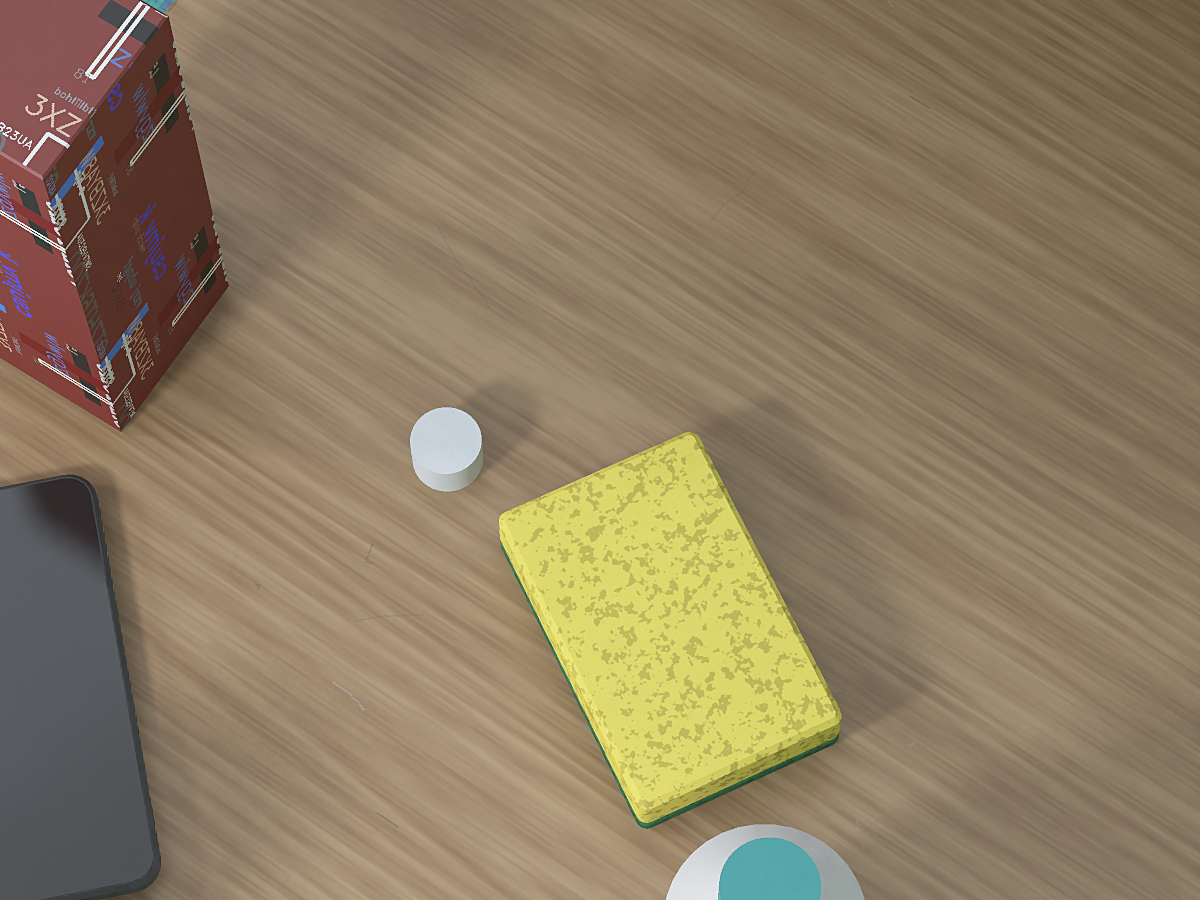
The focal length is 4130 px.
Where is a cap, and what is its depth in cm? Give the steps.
Pixel: (446, 449)
Edge pixels: (446, 407), (446, 490)
Size in pixels = 490 - 407 = 83 px
Real size: about 2.8 cm
Depth = focal length * real size / size in pixels = 4130 * 2.8 / 83 = 139.3 cm
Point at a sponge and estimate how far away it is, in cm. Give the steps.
Pixel: (669, 629)
Edge pixels: (594, 473), (746, 783)
Size in pixels = sqrt((746 - 594)^2 + (783 - 473)^2) = 345 px
Real size: about 11.5 cm
Depth = focal length * real size / size in pixels = 4130 * 11.5 / 345 = 137.7 cm
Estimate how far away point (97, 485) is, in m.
1.404
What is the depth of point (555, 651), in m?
1.372
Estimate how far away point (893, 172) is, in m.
1.445
